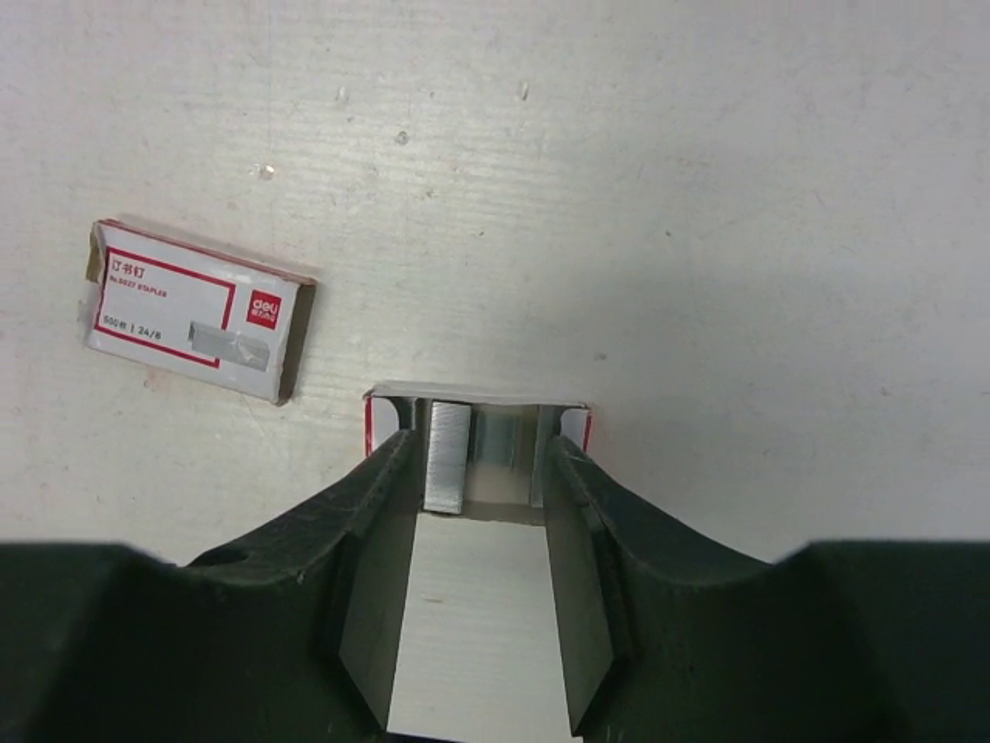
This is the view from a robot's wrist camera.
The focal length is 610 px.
Operator: Which direction, left or right, aligns the end effector with the box seen at (177, 305)?
Robot: Left.
Operator: What is the distance between the camera and the box seen at (177, 305)? Give it in m.
Robot: 0.180 m.
